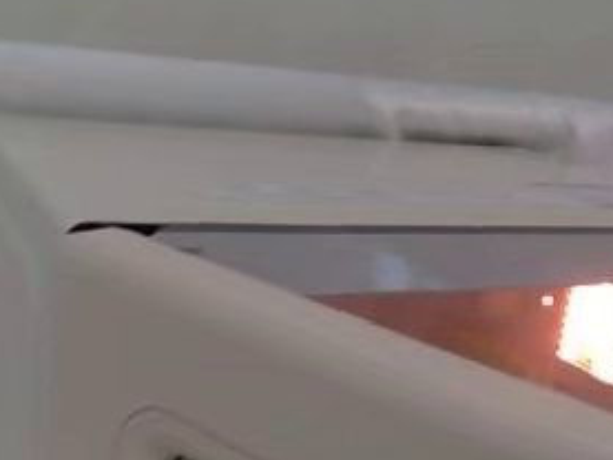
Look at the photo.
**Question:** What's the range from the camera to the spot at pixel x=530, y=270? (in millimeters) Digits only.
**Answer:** 382

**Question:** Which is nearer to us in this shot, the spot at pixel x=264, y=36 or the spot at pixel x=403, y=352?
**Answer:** spot at pixel x=403, y=352

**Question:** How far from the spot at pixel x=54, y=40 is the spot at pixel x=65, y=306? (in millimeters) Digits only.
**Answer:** 388

